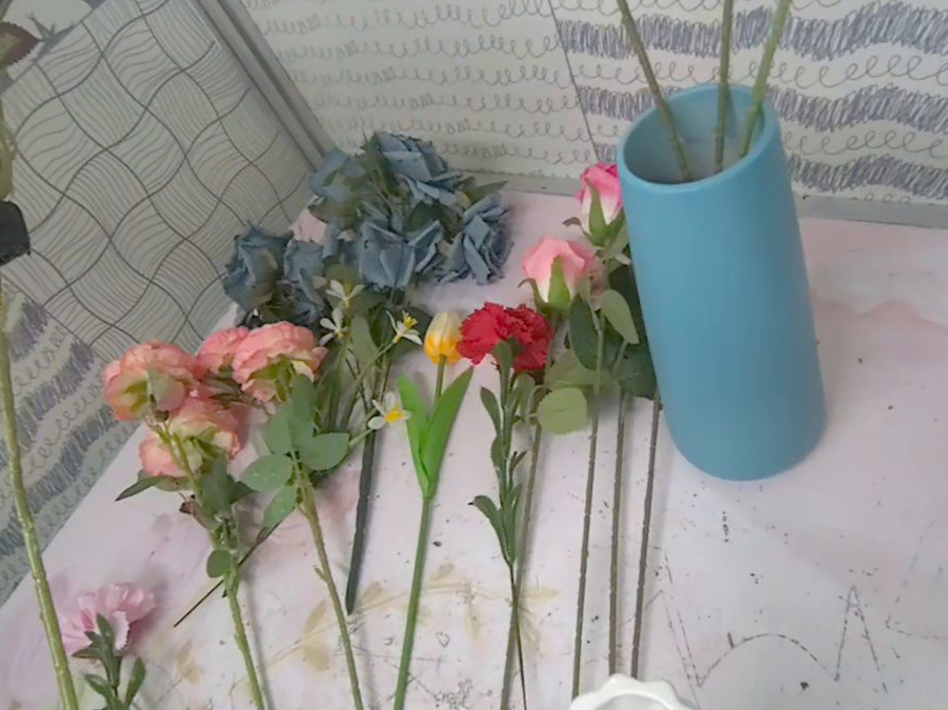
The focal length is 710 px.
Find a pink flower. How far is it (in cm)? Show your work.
Position in the image: (280, 352)
Opposite edges: (238, 381), (312, 335)
Apparent span = √((312 − 238)² + (381 − 335)²) = 87 px
Real span ≈ 7.1 cm
Distance = focal length × real span ÷ apparent span = 710 × 7.1 ÷ 87 = 57.9 cm
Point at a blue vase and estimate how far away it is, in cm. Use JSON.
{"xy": [722, 274], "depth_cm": 32.2}
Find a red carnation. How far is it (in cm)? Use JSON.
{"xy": [497, 326], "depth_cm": 51.1}
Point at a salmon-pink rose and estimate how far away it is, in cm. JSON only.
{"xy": [217, 357], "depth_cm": 61.3}
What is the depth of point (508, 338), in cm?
51.6
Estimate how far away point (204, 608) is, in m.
0.551
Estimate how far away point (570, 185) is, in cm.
70.0
